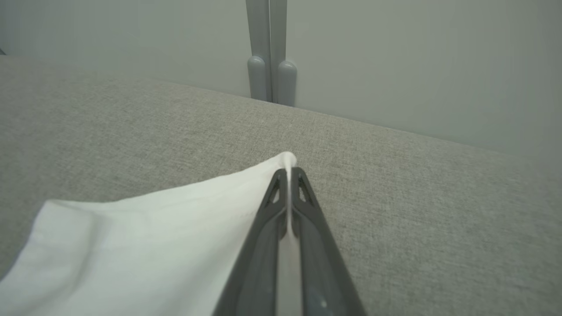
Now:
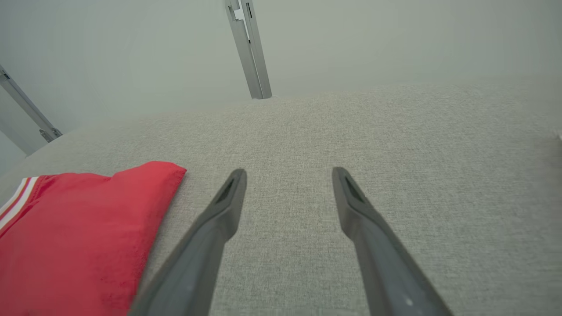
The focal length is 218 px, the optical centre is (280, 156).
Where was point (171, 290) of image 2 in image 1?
on the gripper
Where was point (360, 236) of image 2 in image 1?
on the gripper
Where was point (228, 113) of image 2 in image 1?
[125, 179]
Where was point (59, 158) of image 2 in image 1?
out of view
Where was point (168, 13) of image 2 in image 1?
out of view
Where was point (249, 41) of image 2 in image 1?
out of view
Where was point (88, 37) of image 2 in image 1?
out of view
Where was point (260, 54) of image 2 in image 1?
out of view
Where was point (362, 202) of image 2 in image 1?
on the gripper
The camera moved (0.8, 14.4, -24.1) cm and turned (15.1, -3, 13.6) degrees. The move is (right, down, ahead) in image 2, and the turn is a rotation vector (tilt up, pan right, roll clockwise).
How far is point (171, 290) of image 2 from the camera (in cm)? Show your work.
In image 1: it moves with the camera, so can't triangulate
Estimated depth ≈ 5.6 cm
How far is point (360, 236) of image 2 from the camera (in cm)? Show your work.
In image 1: it moves with the camera, so can't triangulate
Estimated depth ≈ 7.5 cm
